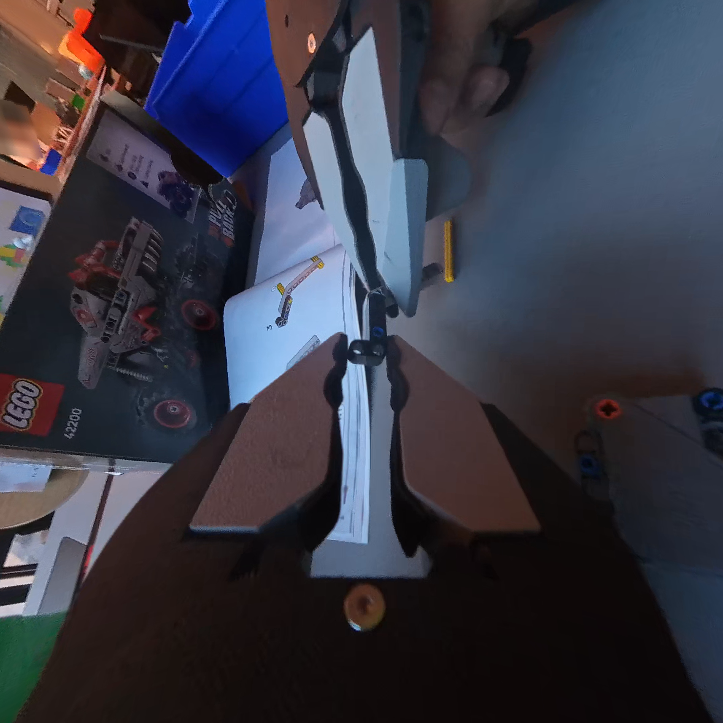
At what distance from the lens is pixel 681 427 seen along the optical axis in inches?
3.70

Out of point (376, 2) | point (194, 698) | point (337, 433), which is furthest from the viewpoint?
point (376, 2)

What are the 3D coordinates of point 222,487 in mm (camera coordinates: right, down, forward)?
(-29, 27, 72)

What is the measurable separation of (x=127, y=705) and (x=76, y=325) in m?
0.24

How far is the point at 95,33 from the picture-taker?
3.60m

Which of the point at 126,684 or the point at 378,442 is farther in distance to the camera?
the point at 378,442

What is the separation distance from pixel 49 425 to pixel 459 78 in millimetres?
267

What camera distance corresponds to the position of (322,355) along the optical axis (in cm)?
11.7

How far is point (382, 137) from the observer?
0.13 metres

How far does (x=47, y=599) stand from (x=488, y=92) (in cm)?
63.3

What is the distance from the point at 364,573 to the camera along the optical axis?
0.541 feet

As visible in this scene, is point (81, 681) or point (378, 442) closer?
point (81, 681)

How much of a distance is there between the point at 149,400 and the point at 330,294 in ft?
0.48

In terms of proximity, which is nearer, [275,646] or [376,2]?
[275,646]

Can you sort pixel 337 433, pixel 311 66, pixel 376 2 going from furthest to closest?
pixel 311 66
pixel 376 2
pixel 337 433

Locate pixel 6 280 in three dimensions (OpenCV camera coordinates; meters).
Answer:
(-0.321, -0.073, 0.319)

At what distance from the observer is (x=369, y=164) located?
0.14 metres

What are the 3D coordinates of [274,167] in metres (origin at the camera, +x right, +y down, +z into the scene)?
(-0.092, -0.209, 0.375)

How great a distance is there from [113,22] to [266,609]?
13.976 ft

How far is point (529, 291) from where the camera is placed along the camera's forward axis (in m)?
0.16

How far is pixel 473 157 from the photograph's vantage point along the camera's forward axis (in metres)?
0.21

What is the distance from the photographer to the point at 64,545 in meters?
0.42

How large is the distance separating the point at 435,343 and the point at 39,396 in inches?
8.75
